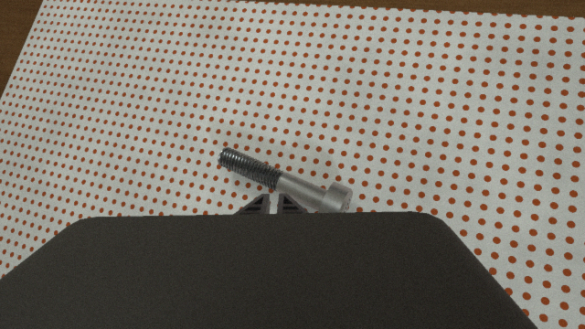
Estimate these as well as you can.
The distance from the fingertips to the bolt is 3 inches.
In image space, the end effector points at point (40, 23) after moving up.
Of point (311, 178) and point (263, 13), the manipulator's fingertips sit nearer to point (311, 178).
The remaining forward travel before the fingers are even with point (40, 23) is 10 inches.
